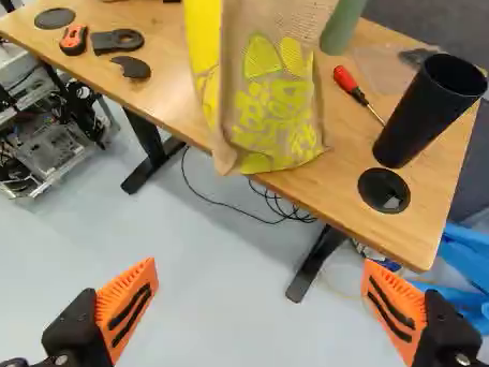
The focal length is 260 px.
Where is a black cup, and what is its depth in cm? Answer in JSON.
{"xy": [449, 100], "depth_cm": 33.5}
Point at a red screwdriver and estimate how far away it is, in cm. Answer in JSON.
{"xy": [342, 77], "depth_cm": 55.6}
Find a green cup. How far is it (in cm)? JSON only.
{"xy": [338, 32], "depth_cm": 57.2}
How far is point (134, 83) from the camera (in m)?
0.53
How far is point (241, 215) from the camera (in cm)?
121.0
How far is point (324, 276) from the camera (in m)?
1.13
